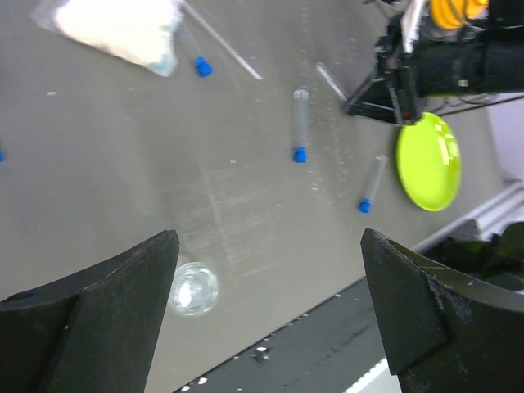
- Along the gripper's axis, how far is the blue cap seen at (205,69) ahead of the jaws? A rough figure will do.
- 22 centimetres
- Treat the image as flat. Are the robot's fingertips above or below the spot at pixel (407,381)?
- Above
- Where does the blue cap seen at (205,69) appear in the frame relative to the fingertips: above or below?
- Above
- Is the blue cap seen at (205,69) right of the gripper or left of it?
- Left
